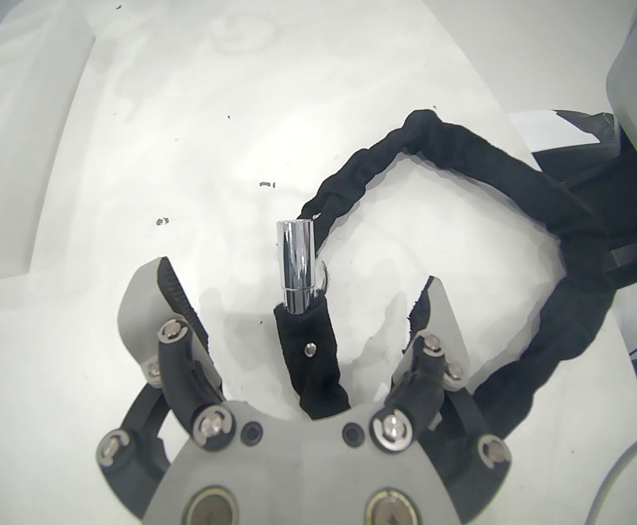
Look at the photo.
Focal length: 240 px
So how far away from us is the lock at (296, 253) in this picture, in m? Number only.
0.114
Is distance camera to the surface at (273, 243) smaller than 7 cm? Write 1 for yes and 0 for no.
0
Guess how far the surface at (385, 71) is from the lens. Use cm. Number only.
20.6
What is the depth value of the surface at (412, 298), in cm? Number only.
14.7
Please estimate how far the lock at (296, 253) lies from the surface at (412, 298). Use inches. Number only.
3.2
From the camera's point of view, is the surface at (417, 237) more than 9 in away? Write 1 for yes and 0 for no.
0
